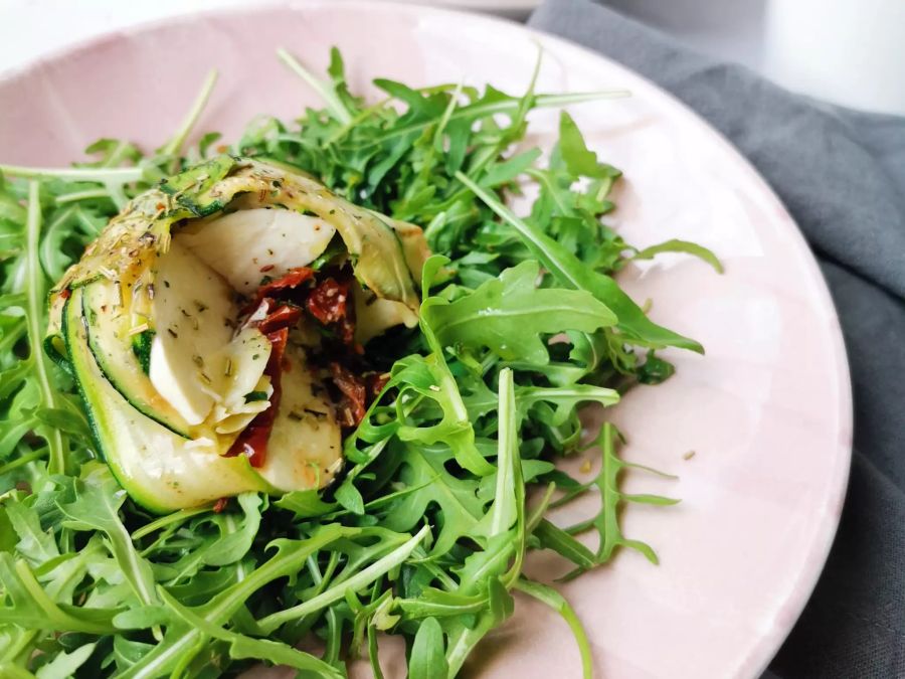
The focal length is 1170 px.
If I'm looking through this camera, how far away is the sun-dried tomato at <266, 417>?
276 millimetres
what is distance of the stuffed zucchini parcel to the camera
282 millimetres
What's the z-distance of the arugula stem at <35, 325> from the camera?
304 millimetres
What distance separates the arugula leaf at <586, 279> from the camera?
286 millimetres
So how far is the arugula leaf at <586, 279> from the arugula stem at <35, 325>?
142 millimetres
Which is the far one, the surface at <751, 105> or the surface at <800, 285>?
the surface at <751, 105>
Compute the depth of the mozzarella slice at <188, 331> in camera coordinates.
269 millimetres
